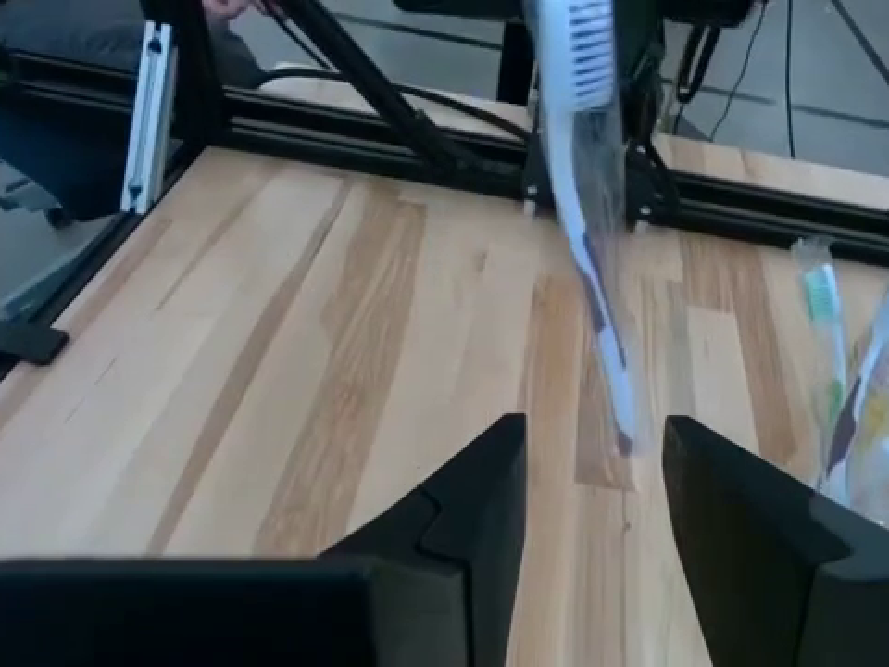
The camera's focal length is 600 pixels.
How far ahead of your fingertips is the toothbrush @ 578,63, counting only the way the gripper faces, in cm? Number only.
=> 5.7
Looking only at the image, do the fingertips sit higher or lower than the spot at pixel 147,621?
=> Higher
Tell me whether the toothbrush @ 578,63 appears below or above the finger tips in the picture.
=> Above
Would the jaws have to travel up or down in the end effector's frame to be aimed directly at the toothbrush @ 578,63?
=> up
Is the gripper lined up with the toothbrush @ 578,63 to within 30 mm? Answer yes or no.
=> No
